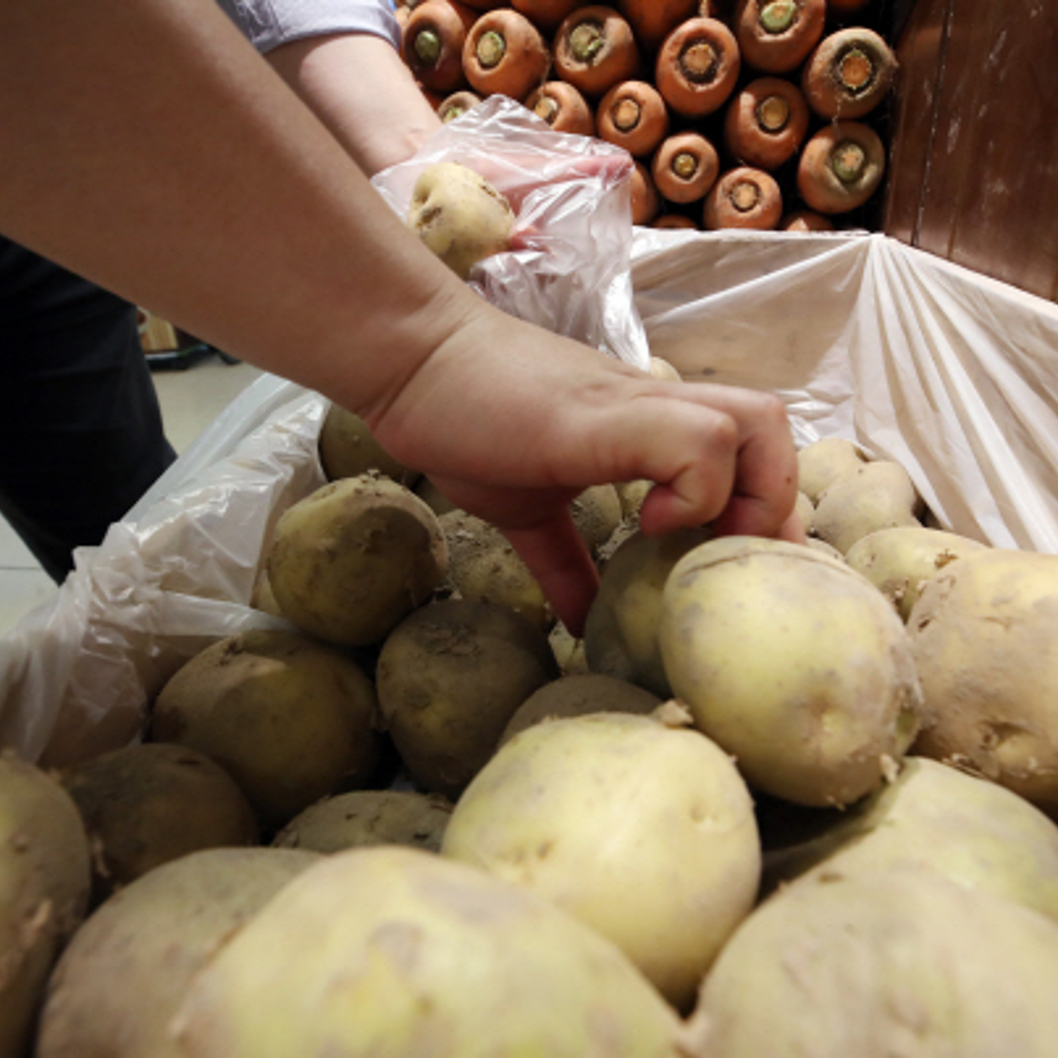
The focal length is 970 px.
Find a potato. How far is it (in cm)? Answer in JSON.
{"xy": [954, 846], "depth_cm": 20.2}
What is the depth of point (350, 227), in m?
0.221
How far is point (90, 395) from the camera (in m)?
0.397
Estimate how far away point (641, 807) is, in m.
0.190
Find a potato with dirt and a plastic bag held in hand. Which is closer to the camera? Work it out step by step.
Potato with dirt: pixel (620, 836), depth ~ 18.7 cm
Plastic bag held in hand: pixel (547, 224), depth ~ 43.1 cm
Depths: 18.7 < 43.1
Answer: potato with dirt
